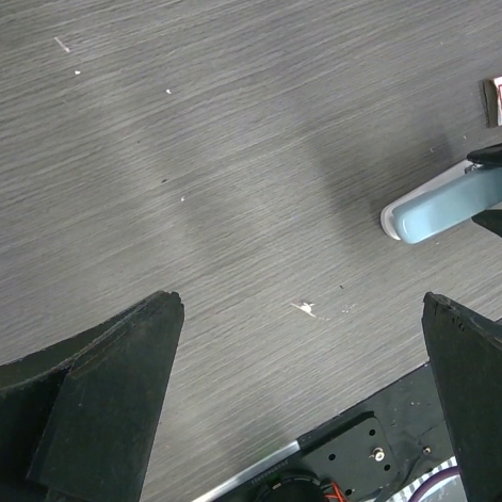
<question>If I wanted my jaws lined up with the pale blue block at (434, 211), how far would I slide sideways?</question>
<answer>9.6 cm to the right, approximately.</answer>
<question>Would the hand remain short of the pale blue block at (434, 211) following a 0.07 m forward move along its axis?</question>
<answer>Yes</answer>
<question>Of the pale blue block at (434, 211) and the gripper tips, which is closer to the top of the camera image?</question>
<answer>The pale blue block at (434, 211) is closer to the top edge than the gripper tips.</answer>
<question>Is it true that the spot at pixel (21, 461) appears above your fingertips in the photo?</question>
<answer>No.</answer>
